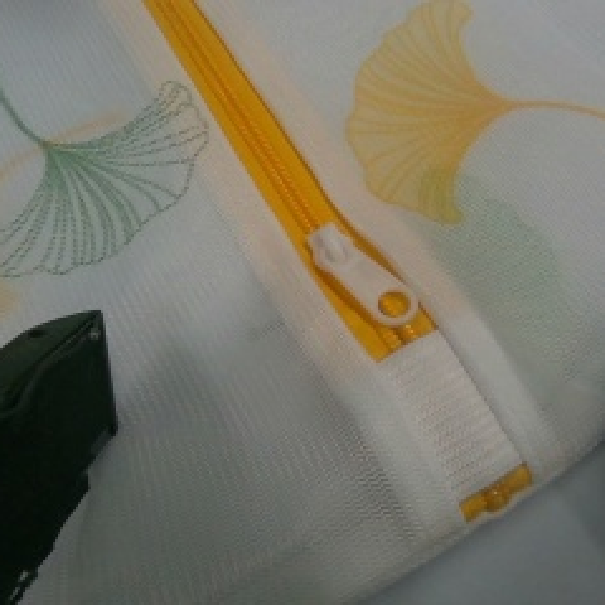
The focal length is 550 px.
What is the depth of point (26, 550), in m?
0.06
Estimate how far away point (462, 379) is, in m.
0.10
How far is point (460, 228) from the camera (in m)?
0.12
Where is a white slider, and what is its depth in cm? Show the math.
Position in the image: (361, 276)
Edges: (315, 232), (410, 322)
Span in the image = √((410 - 315)² + (322 - 232)²) = 131 px
Actual span ≈ 2.7 cm
Depth = focal length · actual span / span in the image = 550 · 2.7 / 131 = 11.3 cm
